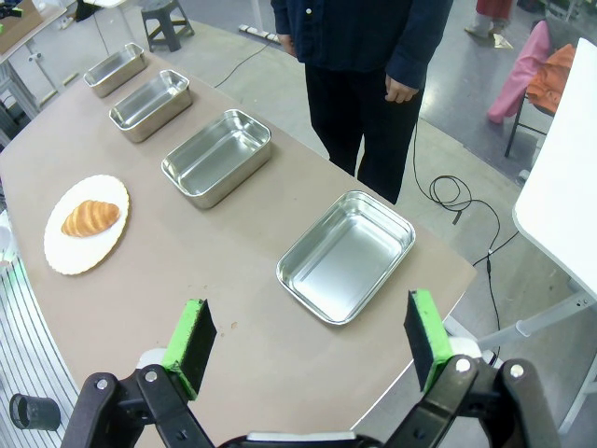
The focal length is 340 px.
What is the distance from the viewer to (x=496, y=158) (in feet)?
5.34

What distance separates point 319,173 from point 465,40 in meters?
2.68

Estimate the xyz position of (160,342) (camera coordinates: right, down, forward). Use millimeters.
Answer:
(-201, 163, 474)

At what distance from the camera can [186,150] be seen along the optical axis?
617mm

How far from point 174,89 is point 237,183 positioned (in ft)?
1.12

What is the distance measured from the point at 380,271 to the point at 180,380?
0.44 meters

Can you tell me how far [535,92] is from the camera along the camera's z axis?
1289mm

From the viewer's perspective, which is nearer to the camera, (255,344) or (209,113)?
(255,344)

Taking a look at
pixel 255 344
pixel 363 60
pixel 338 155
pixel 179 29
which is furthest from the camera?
pixel 179 29

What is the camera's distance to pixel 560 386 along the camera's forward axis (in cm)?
107.4

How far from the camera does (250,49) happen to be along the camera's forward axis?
233.7 cm

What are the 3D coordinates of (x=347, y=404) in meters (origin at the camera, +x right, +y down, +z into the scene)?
(0.070, 0.222, 0.403)

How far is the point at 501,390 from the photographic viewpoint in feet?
0.25

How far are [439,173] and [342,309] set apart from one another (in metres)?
1.44

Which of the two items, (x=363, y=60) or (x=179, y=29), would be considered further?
(x=179, y=29)

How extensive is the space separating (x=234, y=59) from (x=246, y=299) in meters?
2.31

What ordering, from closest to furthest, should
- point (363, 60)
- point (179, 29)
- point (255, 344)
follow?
point (255, 344), point (363, 60), point (179, 29)

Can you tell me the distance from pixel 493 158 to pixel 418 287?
5.127 ft

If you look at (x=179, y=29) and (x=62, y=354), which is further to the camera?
(x=179, y=29)

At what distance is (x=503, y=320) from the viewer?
1266mm

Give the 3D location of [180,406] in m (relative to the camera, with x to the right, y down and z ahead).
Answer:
(-0.030, 0.046, 0.080)

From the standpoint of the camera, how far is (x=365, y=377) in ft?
1.38

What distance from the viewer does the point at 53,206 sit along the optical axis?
621 mm
